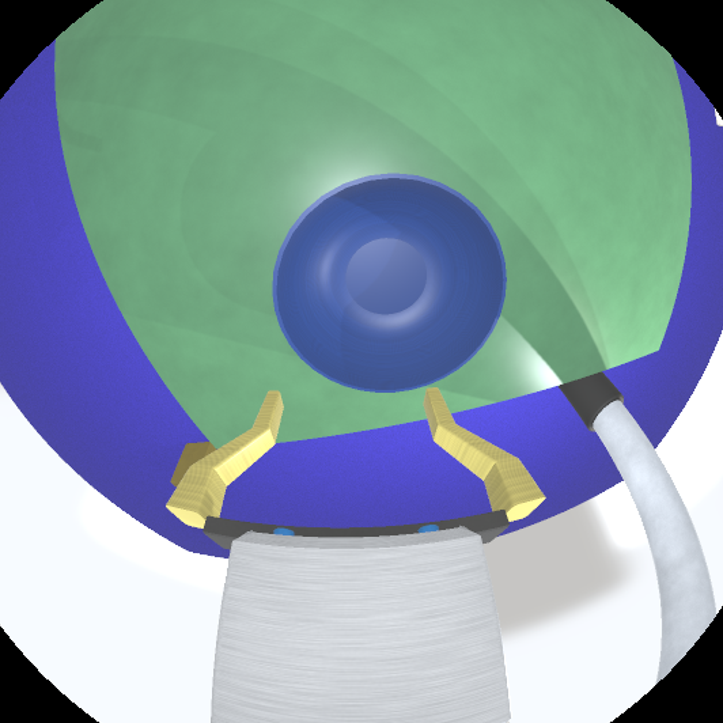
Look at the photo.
| depth reading for the bowl at x=389, y=283 | 22.2 cm |
| depth of the point at x=356, y=253 | 20.6 cm |
| the point at x=305, y=93 depth from viewpoint | 12.9 cm |
| the point at x=477, y=108 z distance from camera | 13.5 cm |
| the point at x=170, y=180 depth estimate | 15.4 cm |
| range to the point at x=205, y=390 | 28.8 cm |
| the point at x=392, y=496 vs the point at x=438, y=514 farther | The point at x=438, y=514 |
| measured distance the bowl at x=389, y=283 to the point at x=205, y=390 | 23.9 cm |
